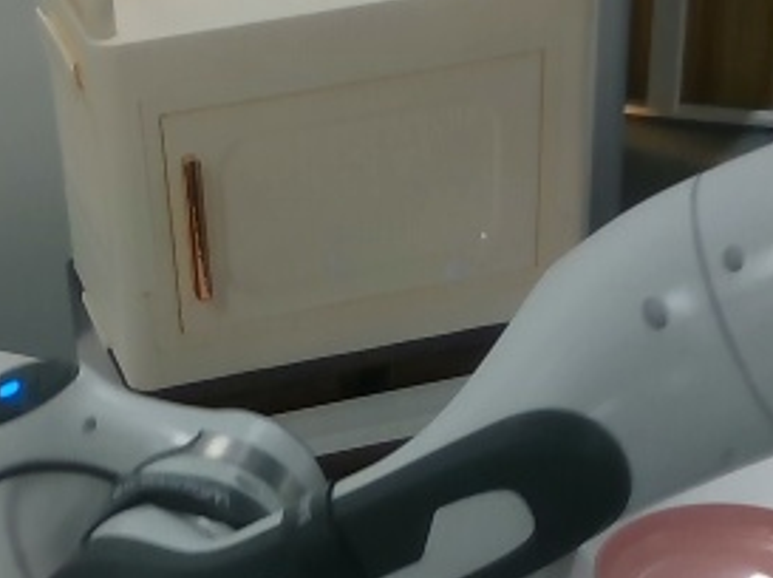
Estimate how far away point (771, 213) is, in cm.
60.7
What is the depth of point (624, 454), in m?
0.63
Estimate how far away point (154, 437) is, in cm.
77.2
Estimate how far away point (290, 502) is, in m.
0.76
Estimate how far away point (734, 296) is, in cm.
61.0
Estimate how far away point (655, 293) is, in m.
0.62
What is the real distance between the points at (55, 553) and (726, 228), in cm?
32.9
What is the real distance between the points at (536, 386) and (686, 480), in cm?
7.1
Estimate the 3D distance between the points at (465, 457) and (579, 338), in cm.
6.1
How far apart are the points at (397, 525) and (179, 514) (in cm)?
11.3
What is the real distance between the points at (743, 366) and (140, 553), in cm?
24.3
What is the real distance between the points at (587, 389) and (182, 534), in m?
0.18
